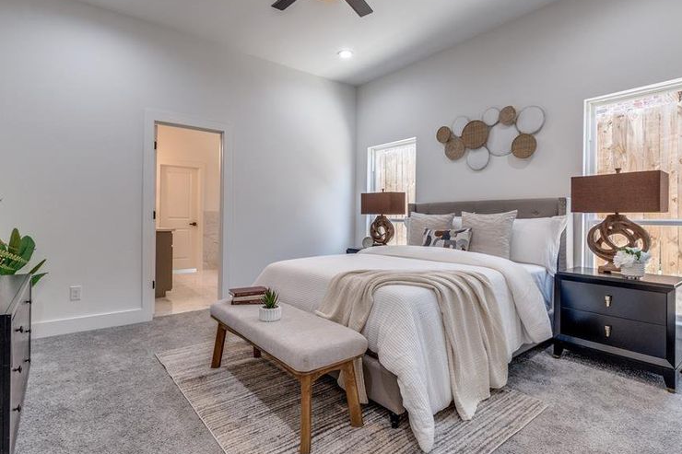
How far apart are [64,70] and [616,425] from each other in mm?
4791

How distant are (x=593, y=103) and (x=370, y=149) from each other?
281 cm

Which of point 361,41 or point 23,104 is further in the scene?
point 361,41

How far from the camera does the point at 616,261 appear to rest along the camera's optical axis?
8.48 feet

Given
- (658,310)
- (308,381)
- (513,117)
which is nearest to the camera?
(308,381)

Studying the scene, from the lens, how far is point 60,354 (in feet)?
9.14

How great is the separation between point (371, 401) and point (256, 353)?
1.06 metres

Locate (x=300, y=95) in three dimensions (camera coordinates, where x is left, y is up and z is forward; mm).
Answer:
(541, 1782, 4820)

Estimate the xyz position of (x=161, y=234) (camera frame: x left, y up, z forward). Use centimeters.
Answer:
(229, -9, 462)

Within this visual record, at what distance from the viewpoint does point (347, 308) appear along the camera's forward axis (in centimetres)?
210

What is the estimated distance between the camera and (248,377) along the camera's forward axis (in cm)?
240

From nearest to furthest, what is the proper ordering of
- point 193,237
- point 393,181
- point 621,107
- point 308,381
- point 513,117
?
point 308,381 < point 621,107 < point 513,117 < point 393,181 < point 193,237

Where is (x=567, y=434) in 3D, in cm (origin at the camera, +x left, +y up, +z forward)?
(-111, -101, 179)

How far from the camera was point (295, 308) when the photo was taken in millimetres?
2353

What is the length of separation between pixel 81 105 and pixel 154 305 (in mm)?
2151

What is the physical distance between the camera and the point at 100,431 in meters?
1.81

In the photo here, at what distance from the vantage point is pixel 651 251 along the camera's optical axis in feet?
9.24

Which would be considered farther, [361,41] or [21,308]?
[361,41]

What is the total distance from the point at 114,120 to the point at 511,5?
391 cm

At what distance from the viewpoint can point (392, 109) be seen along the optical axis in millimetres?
4893

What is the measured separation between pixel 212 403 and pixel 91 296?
2118 mm

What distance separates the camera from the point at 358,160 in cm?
547

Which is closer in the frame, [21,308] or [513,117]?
[21,308]
